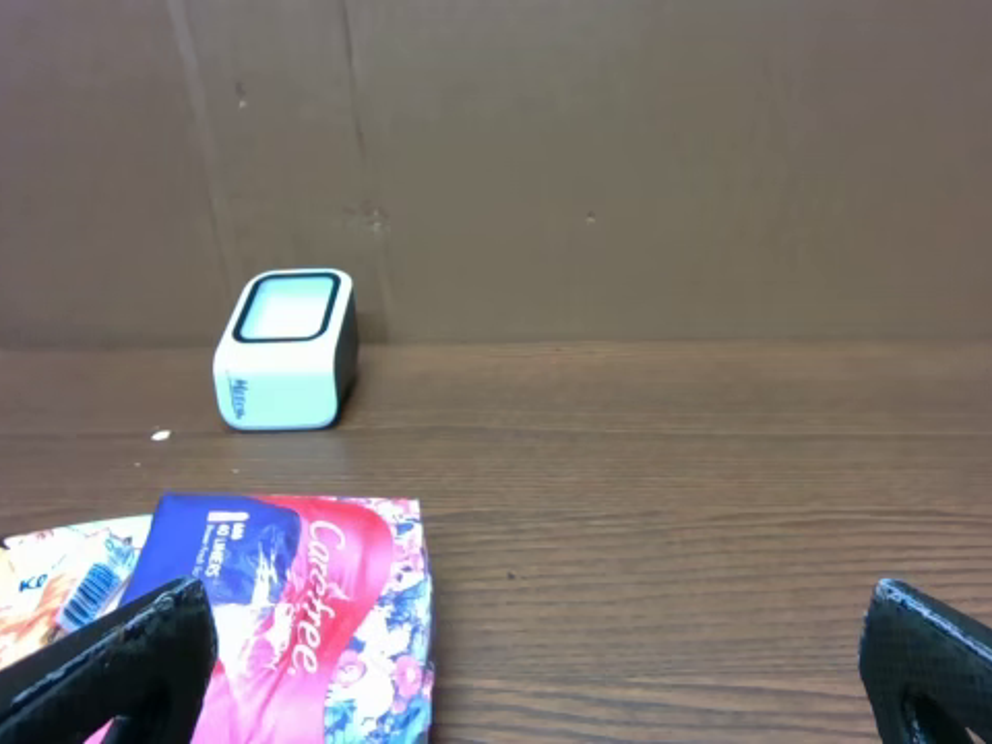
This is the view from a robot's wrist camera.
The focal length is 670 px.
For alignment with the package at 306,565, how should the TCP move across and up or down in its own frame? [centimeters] Shift 9.4 centimeters to the left and 11.6 centimeters down.
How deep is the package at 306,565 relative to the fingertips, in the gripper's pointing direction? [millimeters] About 143 millimeters along the axis.
